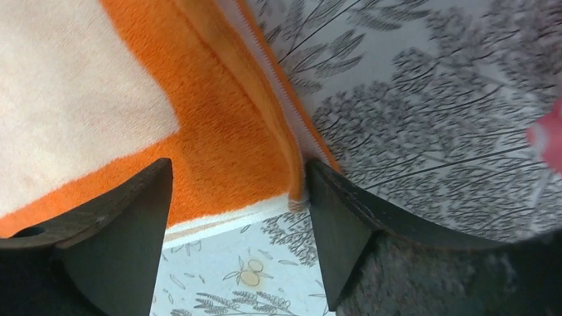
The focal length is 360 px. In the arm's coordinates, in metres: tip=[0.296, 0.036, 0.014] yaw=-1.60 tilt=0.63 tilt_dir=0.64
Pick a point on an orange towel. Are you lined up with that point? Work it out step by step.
Orange towel: at (97, 69)
Where the gripper would land if lowered vertically: (251, 152)
Gap right in the picture ≈ -0.083 m
Gap up in the picture ≈ 0.030 m
Picture right, in the arm's axes = (cos(yaw), sin(yaw)) = (cos(-1.60), sin(-1.60)) = (-0.029, -1.000)
Picture up, in the arm's axes = (-sin(yaw), cos(yaw)) = (1.000, -0.029)
Move = gap right × picture right + gap up × picture up = -0.083 × (-0.029, -1.000) + 0.030 × (1.000, -0.029) = (0.032, 0.082) m
New position = tip + move = (0.296, 0.036) + (0.032, 0.082) = (0.328, 0.118) m
Distance to move = √(0.032² + 0.082²) = 0.088 m
Lined up (within 0.02 m)? 0.088 ≥ 0.02, so no
